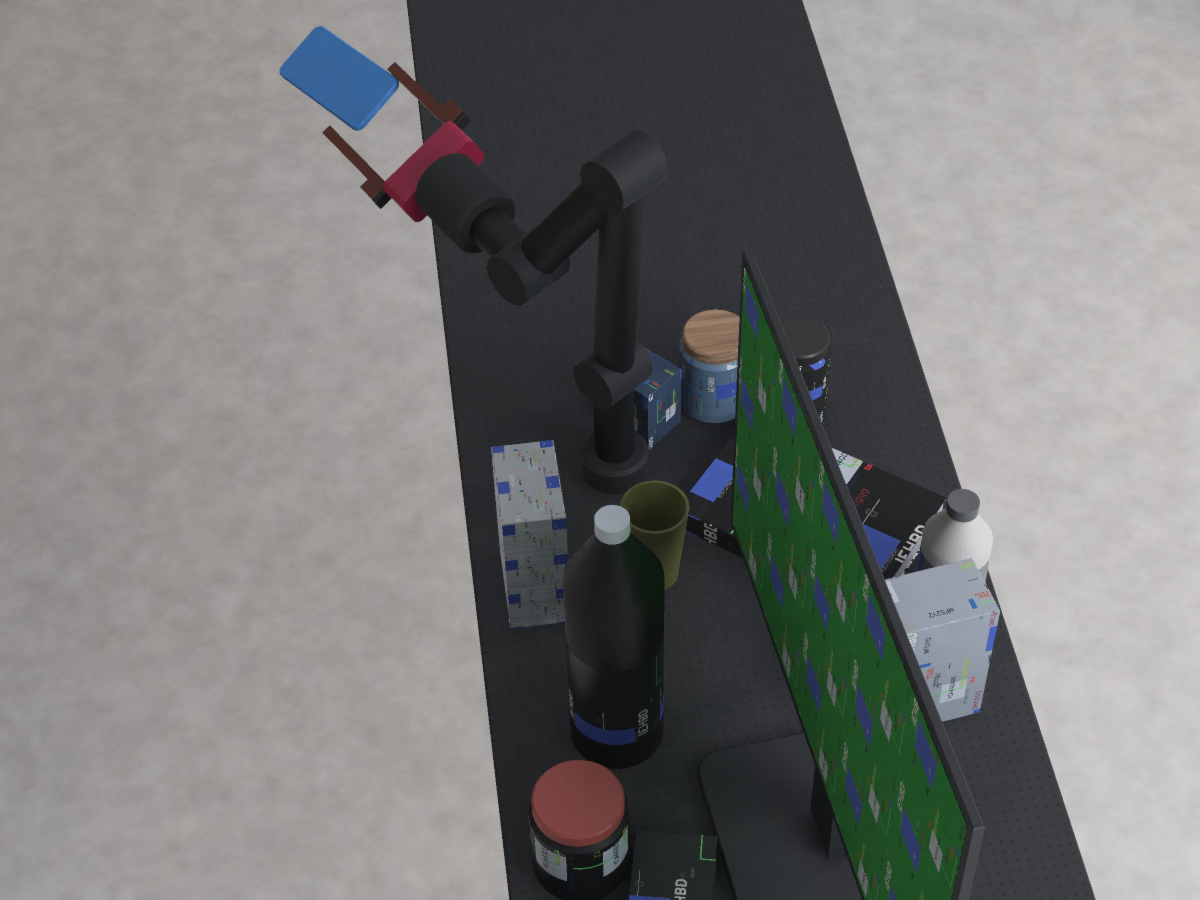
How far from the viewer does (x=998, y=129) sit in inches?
155.57

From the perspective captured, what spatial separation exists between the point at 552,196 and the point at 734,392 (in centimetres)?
42.2

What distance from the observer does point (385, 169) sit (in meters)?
3.91

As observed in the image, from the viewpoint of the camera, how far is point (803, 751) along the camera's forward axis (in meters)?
1.94

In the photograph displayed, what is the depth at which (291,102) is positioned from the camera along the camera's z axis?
4.04 metres

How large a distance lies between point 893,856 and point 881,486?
62.1 centimetres

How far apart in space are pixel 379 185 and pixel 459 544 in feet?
4.25

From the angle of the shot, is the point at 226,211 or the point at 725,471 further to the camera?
the point at 226,211

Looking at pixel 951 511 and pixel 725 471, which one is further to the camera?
pixel 725 471

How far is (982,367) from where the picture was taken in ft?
11.60

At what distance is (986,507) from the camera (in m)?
3.33

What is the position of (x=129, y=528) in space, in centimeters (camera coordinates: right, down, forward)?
(-75.2, 12.6, 333.3)

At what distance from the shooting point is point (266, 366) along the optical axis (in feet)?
11.71

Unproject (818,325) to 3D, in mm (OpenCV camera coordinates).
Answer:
(225, -128, 2151)

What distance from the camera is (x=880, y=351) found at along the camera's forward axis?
2300mm

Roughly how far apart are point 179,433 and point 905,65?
5.285ft

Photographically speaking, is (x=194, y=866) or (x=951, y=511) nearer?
(x=951, y=511)
